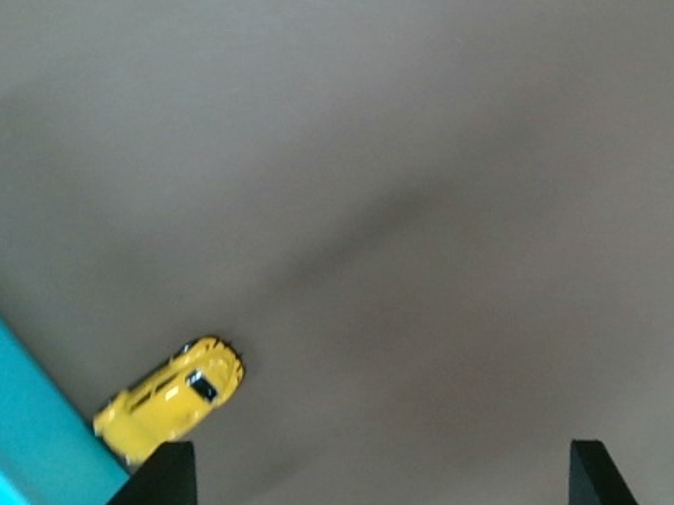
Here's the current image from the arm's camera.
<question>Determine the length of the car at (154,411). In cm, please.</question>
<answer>10.9 cm.</answer>
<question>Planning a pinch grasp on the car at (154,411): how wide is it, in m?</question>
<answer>0.048 m or so.</answer>
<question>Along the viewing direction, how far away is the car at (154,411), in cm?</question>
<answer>It's 42.4 cm away.</answer>
